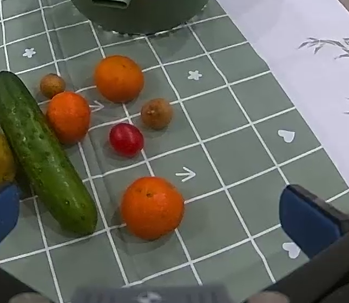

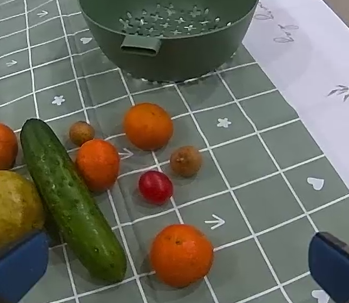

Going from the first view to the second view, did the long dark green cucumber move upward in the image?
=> No
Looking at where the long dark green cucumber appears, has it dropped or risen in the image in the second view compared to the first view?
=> Dropped
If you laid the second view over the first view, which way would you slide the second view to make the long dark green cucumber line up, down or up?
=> Up
